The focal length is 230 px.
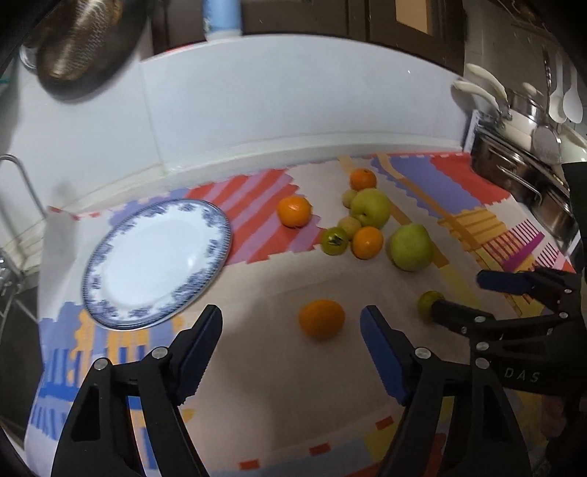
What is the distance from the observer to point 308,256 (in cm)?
23.6

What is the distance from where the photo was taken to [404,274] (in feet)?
0.699

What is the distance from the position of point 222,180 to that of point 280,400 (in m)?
0.327

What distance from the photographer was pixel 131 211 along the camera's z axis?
0.303 meters

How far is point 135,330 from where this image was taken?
0.564 feet

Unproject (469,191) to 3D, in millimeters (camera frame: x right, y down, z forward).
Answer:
(368, -119, 345)

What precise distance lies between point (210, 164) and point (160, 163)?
8.9 cm

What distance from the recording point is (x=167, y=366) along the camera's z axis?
64mm

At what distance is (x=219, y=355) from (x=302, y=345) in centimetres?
6.7

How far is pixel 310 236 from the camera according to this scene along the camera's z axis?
0.847ft

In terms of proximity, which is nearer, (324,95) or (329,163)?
(324,95)

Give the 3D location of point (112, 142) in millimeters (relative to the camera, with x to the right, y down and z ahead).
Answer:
(-293, -175, 251)

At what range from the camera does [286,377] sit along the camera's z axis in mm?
149

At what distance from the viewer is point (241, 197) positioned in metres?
0.322

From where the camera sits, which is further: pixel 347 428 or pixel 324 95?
pixel 324 95

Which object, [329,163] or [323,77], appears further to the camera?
[329,163]

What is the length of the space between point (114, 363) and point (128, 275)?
0.112m
